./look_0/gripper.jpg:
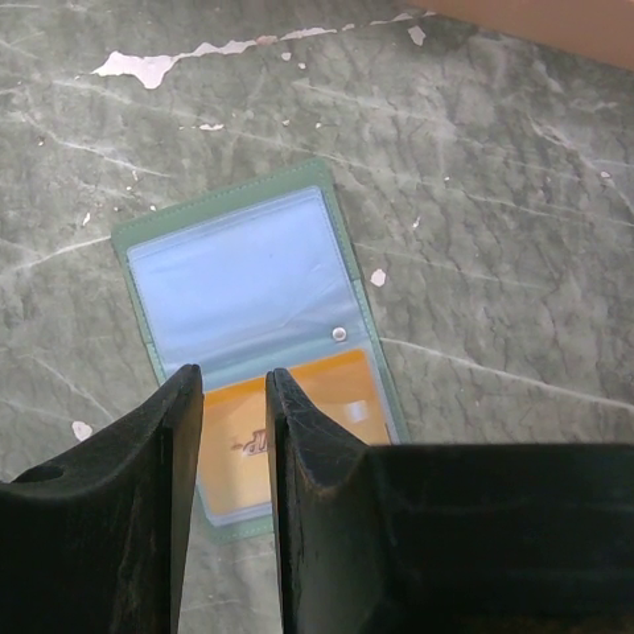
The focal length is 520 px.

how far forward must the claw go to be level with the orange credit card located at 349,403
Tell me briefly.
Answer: 1.2 inches or so.
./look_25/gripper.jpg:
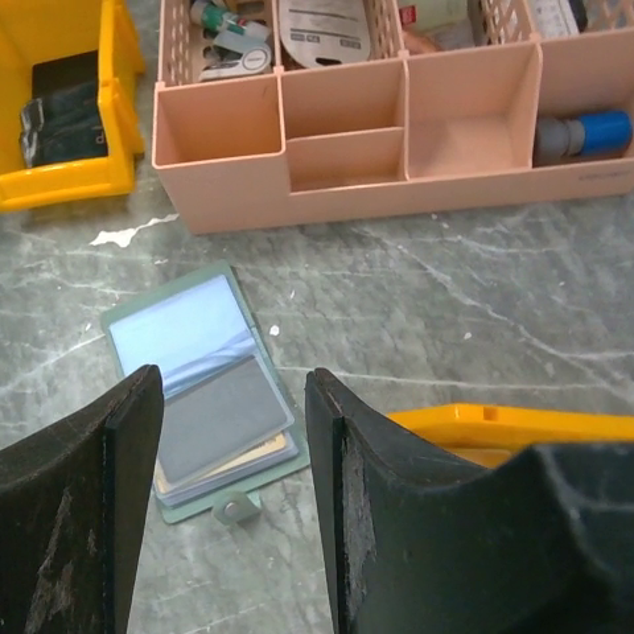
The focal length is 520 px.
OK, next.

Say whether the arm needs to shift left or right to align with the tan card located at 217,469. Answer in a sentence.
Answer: I'm going with left.
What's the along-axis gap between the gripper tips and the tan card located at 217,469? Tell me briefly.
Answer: The tan card located at 217,469: 1.9 inches.
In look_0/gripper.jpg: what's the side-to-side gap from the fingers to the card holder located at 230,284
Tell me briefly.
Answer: Maybe 0.3 inches to the left.
